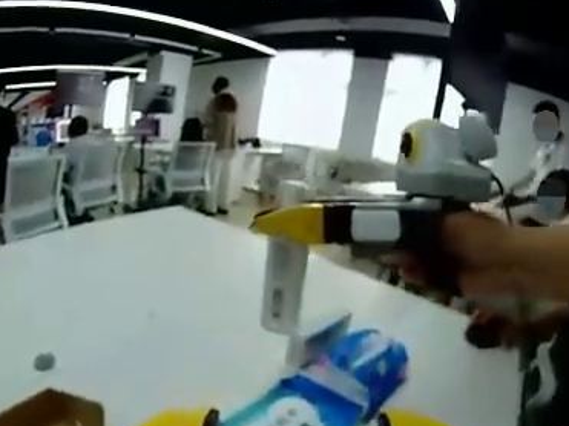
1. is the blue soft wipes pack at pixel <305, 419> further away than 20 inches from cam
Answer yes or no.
no
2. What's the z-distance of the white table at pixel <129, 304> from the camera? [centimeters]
about 53.7 centimeters
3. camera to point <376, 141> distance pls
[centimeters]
about 462.8 centimeters
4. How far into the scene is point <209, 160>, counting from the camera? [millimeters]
about 3187 millimeters
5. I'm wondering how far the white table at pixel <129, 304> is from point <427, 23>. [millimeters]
about 4268 millimeters
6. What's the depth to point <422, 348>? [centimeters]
about 51.4 centimeters
